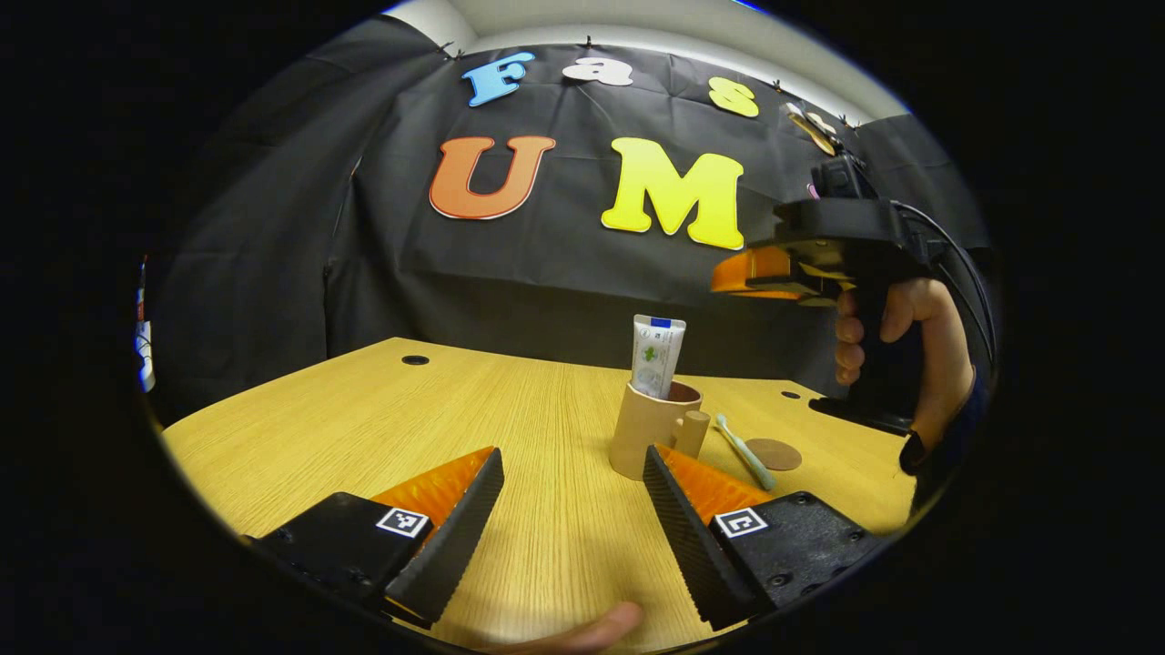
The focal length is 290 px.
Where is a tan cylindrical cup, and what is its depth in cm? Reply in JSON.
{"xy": [649, 415], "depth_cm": 23.4}
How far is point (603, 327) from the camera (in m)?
0.61
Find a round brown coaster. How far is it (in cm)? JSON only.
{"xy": [778, 456], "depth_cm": 28.0}
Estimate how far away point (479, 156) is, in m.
0.55
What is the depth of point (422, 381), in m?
0.39
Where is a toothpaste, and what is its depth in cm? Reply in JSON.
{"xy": [657, 330], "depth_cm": 23.7}
